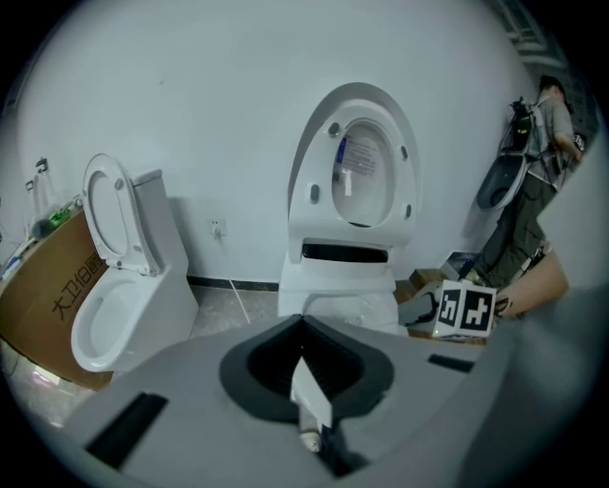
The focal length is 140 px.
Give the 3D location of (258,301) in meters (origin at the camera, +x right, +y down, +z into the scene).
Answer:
(-0.266, 0.340, 0.792)

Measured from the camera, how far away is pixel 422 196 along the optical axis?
1.198 ft

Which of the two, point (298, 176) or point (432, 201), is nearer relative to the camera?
point (298, 176)

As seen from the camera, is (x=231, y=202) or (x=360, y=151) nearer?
(x=360, y=151)

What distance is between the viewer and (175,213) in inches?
20.04

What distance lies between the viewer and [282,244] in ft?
2.16

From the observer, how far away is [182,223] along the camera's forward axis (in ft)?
1.77

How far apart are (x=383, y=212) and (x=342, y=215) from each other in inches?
5.34

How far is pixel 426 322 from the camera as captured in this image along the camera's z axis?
0.21m

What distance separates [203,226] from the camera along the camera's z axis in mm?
563

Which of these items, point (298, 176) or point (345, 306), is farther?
point (345, 306)

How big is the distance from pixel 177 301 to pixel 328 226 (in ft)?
2.20

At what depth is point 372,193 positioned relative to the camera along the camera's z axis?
1.400ft

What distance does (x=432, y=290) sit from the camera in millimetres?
232

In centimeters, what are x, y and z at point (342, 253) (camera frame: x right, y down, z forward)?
(11.7, 2.8, 42.6)

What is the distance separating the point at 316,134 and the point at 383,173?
24.9cm

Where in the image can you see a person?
(539, 190)

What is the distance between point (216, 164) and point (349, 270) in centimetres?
58.3
